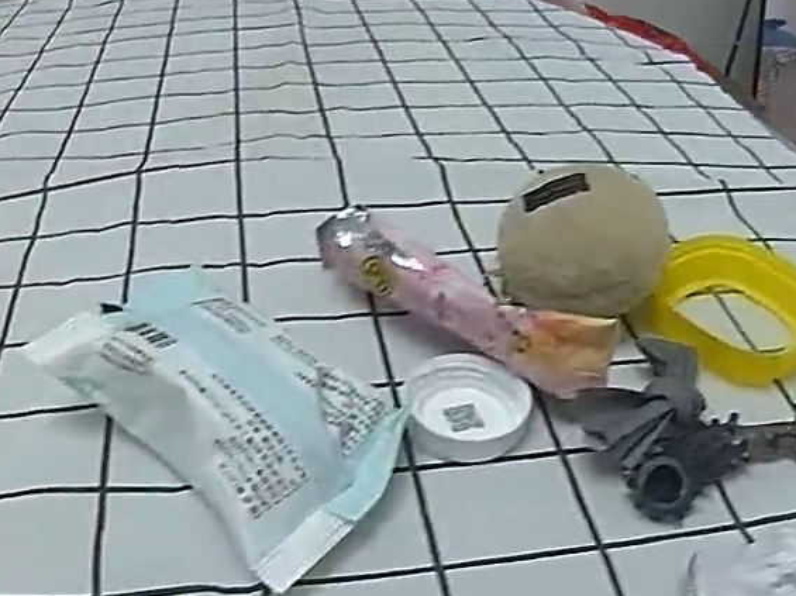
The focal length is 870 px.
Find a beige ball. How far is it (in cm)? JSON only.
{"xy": [586, 231], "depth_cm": 28.3}
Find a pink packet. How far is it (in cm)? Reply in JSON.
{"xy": [562, 352], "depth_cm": 25.7}
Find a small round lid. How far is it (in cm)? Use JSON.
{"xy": [469, 410], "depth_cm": 27.7}
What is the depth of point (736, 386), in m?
0.288
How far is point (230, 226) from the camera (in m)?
0.364
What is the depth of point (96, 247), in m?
0.354
